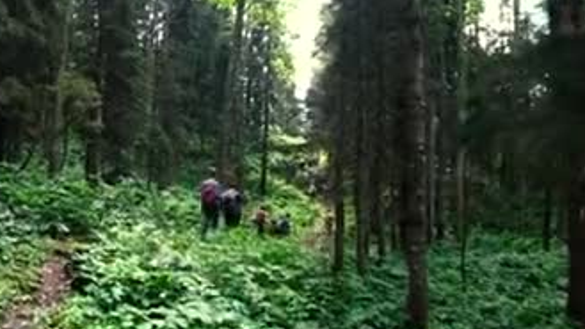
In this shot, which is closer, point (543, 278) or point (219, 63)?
point (543, 278)

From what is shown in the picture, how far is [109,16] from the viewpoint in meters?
25.1

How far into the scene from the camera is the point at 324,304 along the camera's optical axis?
1160cm

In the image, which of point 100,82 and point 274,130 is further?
point 274,130

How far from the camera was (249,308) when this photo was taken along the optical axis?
33.3 ft

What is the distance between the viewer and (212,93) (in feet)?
149

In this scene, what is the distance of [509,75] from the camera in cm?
505

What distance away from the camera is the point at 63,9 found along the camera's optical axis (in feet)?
66.9

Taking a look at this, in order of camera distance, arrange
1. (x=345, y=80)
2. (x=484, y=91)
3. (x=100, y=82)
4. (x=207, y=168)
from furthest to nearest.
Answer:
(x=207, y=168) → (x=100, y=82) → (x=345, y=80) → (x=484, y=91)

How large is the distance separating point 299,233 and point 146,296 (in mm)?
18640

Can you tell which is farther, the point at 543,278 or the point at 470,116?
the point at 543,278

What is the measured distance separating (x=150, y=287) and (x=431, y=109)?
15376 mm

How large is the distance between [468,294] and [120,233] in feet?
20.8

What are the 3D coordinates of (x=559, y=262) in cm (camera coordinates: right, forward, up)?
(665, 1997, -244)

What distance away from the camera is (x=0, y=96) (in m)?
16.7

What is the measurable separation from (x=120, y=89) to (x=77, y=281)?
16.0 m

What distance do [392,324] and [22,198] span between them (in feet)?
25.5

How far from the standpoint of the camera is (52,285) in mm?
10088

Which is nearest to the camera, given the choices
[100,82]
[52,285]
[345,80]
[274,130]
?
[52,285]

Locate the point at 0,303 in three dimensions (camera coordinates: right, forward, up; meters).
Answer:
(-3.21, 8.53, -1.53)

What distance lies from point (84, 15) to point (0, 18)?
11.2 metres

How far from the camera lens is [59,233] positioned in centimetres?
1346

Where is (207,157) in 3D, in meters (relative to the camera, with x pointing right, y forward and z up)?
(-5.13, 46.76, 0.43)
